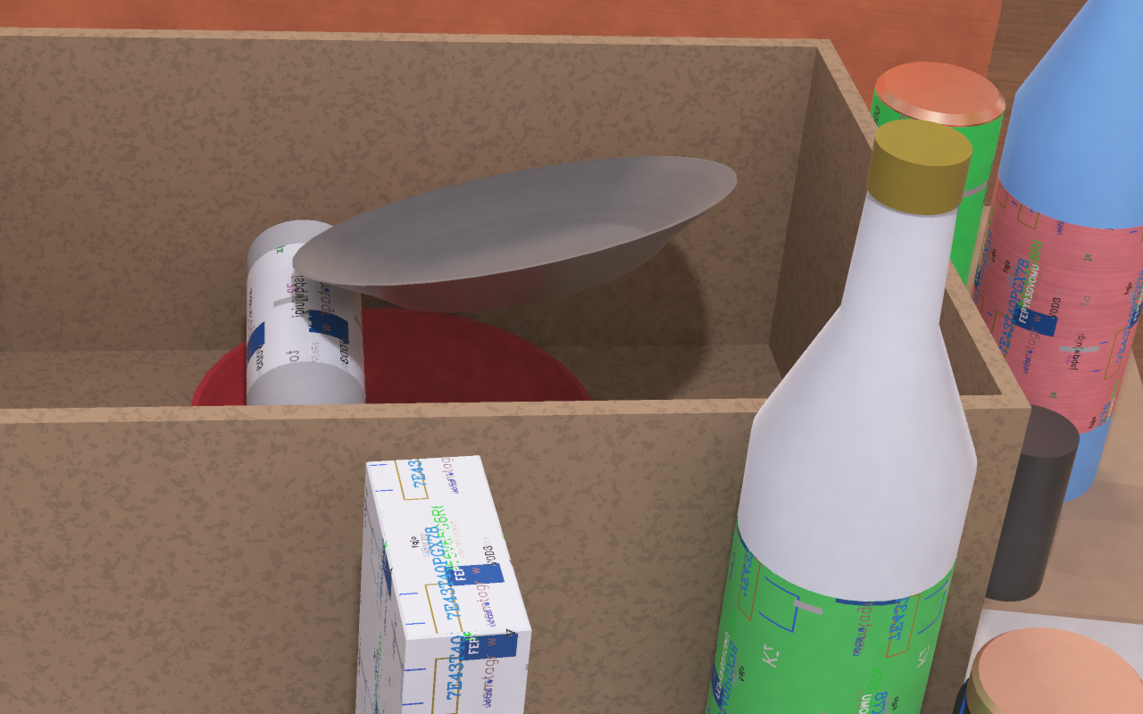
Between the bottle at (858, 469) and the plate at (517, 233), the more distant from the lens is the plate.
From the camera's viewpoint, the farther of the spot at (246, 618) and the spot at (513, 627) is the spot at (246, 618).
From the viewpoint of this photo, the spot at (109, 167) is 1004 millimeters away.
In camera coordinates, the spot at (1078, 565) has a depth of 989 millimeters.
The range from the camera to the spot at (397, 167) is 1025 millimeters.
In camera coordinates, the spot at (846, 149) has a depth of 976 millimeters.
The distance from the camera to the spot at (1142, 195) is 936 millimeters.
